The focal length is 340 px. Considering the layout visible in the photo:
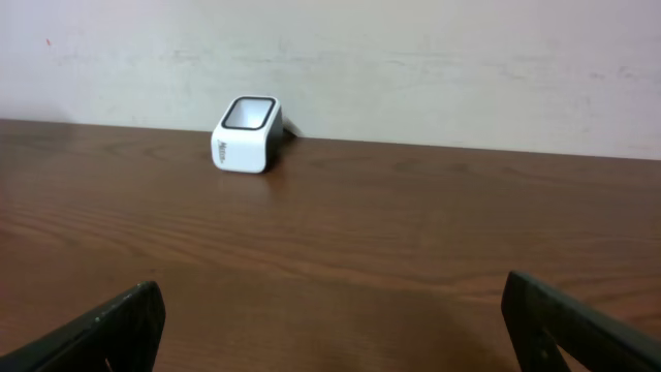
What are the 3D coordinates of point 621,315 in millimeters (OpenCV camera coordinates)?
(252, 112, 285)

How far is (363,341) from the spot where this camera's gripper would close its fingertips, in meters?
0.20

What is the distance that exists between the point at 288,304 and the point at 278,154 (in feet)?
1.06

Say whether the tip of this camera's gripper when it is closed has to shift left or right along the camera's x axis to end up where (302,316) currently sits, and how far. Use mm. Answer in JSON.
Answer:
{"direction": "left", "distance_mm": 22}

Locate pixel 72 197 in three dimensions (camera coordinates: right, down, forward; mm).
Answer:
(-356, 18, 464)

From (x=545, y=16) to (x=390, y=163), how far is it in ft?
0.98

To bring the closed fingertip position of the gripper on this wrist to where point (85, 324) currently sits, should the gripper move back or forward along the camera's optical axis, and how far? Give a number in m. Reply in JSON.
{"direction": "back", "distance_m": 0.027}

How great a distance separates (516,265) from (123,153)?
0.63m

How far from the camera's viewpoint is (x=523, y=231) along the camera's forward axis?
38.6 centimetres

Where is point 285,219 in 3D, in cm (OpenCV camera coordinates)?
(-5.2, 4.3, 41.4)

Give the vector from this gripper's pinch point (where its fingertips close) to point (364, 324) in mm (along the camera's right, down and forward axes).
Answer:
(31, 84, 188)

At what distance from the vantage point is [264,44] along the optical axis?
1.872 ft

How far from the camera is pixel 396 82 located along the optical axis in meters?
0.56

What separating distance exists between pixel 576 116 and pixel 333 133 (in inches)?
15.58

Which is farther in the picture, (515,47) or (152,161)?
(152,161)

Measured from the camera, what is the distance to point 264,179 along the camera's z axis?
1.651 ft

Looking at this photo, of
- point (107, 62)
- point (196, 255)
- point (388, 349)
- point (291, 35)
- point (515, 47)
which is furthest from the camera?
point (107, 62)

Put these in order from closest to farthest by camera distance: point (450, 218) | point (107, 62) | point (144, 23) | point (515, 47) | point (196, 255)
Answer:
point (196, 255) → point (450, 218) → point (515, 47) → point (144, 23) → point (107, 62)

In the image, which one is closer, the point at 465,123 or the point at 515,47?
the point at 515,47

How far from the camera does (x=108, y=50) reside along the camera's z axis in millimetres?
634

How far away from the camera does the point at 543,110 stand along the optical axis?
0.53m

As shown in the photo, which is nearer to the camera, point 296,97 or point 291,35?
point 291,35

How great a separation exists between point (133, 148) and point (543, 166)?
699 mm

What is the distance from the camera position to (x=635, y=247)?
0.36 metres

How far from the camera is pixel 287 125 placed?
63.4 cm

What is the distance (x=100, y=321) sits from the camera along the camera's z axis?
0.07 meters

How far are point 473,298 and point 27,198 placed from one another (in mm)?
584
